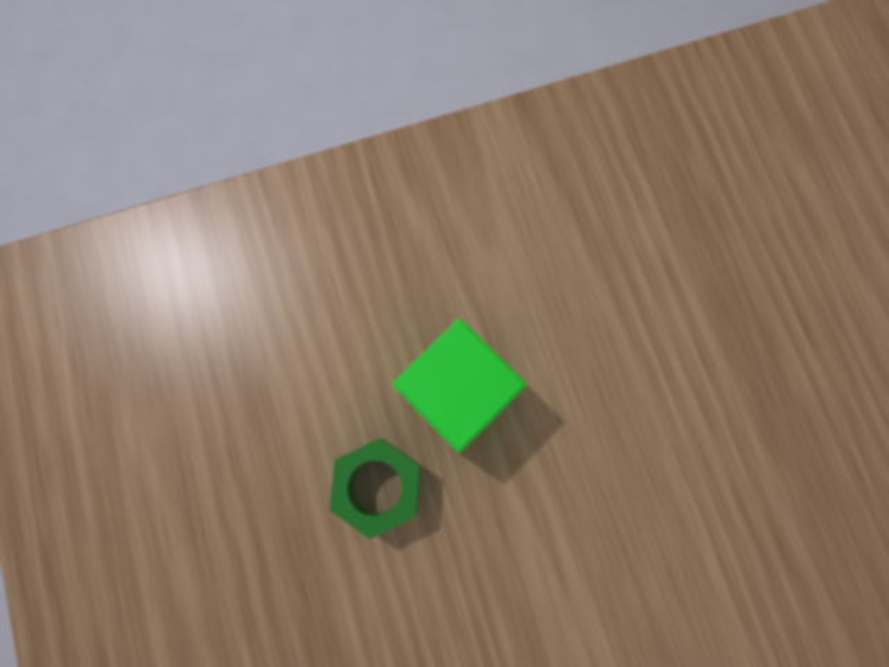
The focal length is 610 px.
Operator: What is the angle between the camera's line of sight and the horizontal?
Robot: 79 deg
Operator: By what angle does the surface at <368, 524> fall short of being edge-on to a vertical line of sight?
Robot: 90 deg
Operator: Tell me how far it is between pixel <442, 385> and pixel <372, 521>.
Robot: 7 cm
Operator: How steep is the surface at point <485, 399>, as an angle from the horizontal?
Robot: 0 deg
